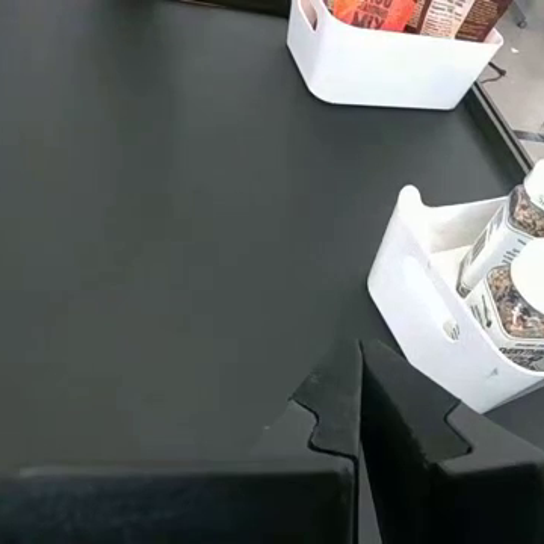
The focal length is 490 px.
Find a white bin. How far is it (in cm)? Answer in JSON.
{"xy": [364, 67], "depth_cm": 46.0}
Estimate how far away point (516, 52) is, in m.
2.741
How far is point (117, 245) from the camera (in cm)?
32.0
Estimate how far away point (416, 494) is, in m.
0.063
